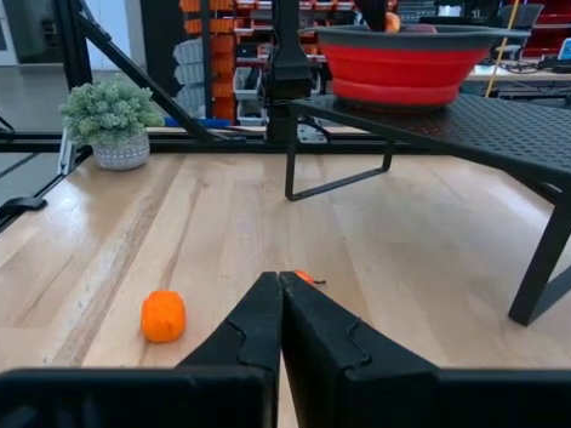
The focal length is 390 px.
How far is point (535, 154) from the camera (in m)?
0.31
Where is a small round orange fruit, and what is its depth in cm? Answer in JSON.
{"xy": [161, 304], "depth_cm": 31.6}
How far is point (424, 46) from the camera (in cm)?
36.6
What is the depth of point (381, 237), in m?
0.46
